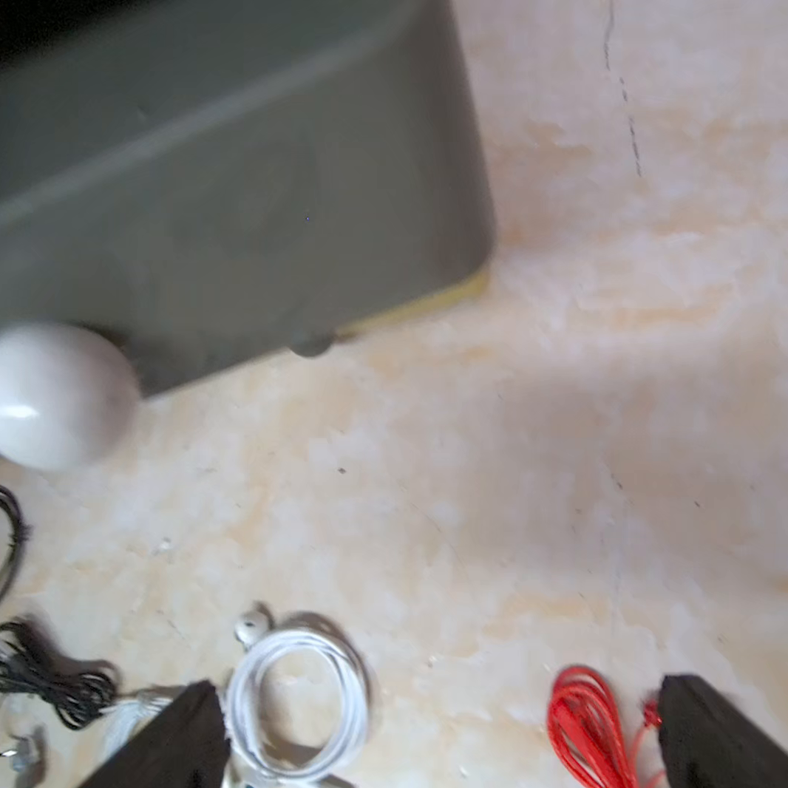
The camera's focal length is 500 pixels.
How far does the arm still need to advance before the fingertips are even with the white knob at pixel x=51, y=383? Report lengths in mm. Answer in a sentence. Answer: Along where the gripper points, the separation between its tips and the white knob at pixel x=51, y=383 is 26 mm.
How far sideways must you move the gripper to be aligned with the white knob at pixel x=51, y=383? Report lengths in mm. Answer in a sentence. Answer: Compared with the fingertips, the white knob at pixel x=51, y=383 sits off to the side by 75 mm to the left.
